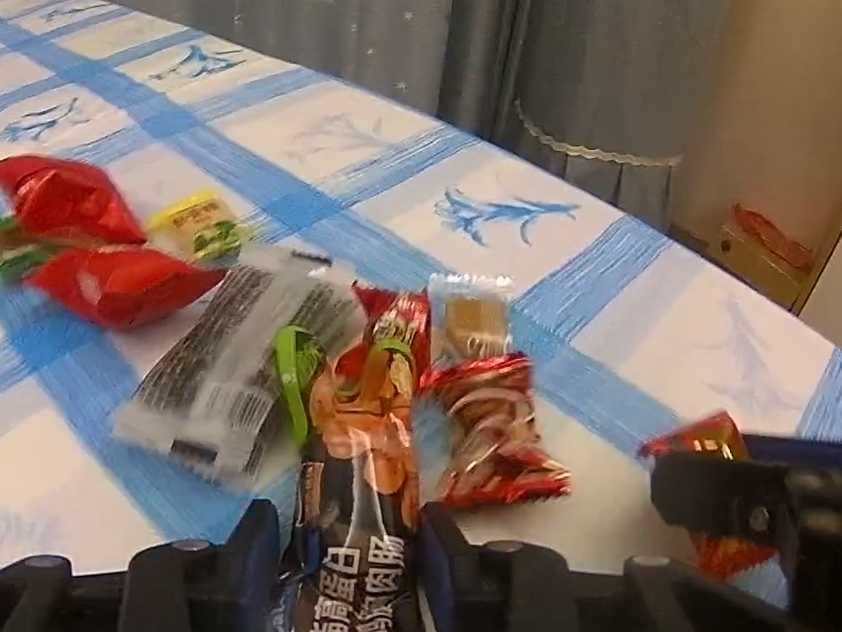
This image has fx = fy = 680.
Confirm or deny: the small red snack at (140, 284) is wider than 4 cm. Reply YES or NO. -> NO.
